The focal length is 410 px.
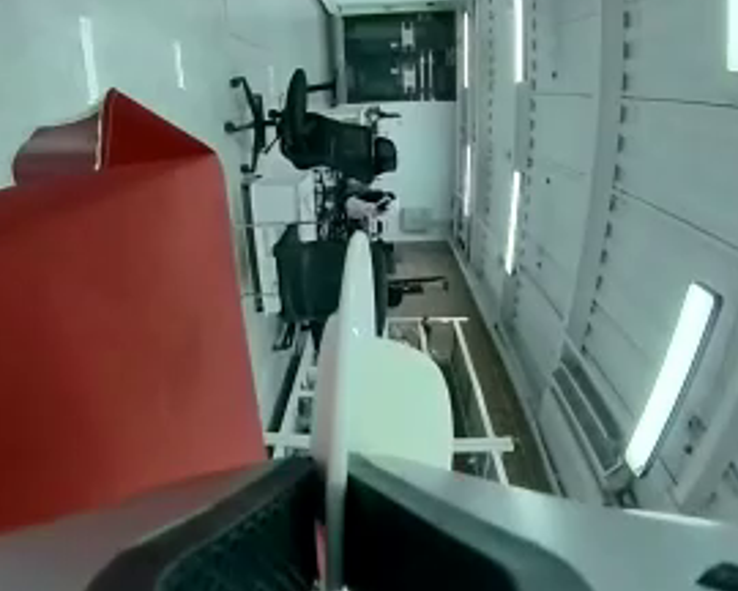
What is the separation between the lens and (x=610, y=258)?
3.209 meters

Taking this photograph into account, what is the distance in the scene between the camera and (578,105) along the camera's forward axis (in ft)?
11.336

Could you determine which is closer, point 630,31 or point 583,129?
point 630,31

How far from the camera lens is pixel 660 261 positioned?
2601 mm

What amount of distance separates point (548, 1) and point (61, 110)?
454.9 centimetres

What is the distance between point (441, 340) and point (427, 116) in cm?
262.7

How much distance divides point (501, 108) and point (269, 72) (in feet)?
9.185

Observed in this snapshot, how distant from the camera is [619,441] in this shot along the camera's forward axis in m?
2.864

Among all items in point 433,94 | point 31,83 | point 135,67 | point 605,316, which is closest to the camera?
point 31,83

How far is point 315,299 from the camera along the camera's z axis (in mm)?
2120

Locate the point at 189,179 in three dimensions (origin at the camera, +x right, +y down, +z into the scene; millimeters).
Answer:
(-141, -92, 302)

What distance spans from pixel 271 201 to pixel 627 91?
2.746m

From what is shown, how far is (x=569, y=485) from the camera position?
10.484 ft

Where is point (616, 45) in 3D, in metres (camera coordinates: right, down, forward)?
(1.909, -1.817, 2.608)

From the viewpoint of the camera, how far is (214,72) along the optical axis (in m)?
1.992

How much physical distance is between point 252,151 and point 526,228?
10.966 feet

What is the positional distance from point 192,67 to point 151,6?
1.374ft

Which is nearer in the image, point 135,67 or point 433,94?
point 135,67

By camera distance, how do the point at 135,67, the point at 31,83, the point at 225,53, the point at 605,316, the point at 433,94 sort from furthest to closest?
the point at 433,94 > the point at 605,316 > the point at 225,53 > the point at 135,67 > the point at 31,83

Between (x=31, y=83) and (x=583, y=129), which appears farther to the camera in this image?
(x=583, y=129)

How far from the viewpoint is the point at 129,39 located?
1.228m

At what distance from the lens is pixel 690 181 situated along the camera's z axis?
2229 millimetres

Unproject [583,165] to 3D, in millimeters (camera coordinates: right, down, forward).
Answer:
(1984, -1148, 3534)
